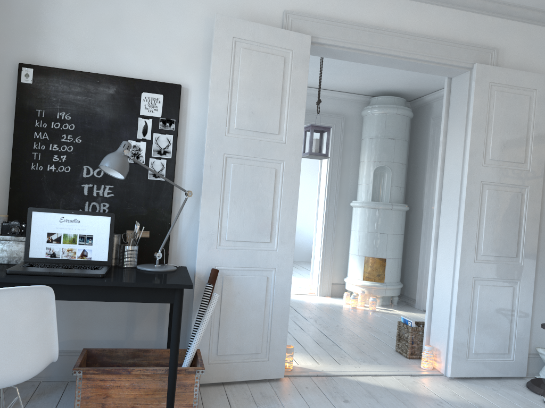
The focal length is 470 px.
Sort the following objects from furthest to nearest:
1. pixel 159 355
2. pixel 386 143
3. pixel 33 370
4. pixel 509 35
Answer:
1. pixel 386 143
2. pixel 509 35
3. pixel 159 355
4. pixel 33 370

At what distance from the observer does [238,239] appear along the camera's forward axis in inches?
120

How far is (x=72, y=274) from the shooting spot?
2.29m

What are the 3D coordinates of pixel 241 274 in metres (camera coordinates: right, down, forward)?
(-0.20, 0.41, 3.07)

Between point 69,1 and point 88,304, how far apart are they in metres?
1.88

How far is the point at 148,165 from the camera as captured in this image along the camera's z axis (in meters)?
2.97

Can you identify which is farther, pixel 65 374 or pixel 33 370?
pixel 65 374

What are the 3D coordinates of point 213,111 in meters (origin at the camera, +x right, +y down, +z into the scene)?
(-0.37, -0.63, 2.94)

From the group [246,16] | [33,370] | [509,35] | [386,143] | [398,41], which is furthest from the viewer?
[386,143]

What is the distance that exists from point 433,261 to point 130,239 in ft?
7.85

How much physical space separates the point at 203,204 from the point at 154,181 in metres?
0.35

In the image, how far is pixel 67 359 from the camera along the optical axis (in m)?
2.94

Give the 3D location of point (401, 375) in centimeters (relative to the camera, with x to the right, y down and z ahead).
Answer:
(95, 121, 350)

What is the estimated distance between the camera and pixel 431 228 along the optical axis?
235 inches

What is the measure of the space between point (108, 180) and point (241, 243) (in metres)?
0.92

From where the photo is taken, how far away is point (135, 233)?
2.79 m

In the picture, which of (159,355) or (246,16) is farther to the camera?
(246,16)

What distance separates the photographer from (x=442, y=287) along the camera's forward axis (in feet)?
12.1

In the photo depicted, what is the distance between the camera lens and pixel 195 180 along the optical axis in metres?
3.10

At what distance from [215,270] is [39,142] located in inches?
51.2

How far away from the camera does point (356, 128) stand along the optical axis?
6584mm

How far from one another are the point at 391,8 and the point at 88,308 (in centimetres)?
292

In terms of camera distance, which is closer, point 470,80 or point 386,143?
point 470,80
